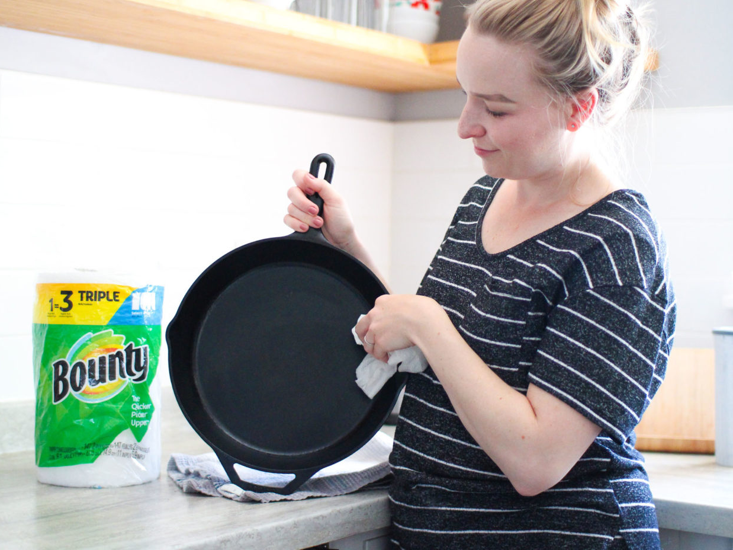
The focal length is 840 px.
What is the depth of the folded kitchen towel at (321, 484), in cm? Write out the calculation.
Edges: (167, 474), (391, 450)
Physical span ≈ 29.3 cm
Span in the image = √((391 − 167)² + (474 − 450)²) = 225 px
Distance = focal length × physical span / span in the image = 840 × 29.3 / 225 = 109.4 cm
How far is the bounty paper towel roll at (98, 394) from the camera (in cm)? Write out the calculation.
Edges: (91, 273), (88, 487)
Physical span ≈ 27.9 cm
Span in the image = √((91 − 88)² + (487 − 273)²) = 214 px
Distance = focal length × physical span / span in the image = 840 × 27.9 / 214 = 109.5 cm
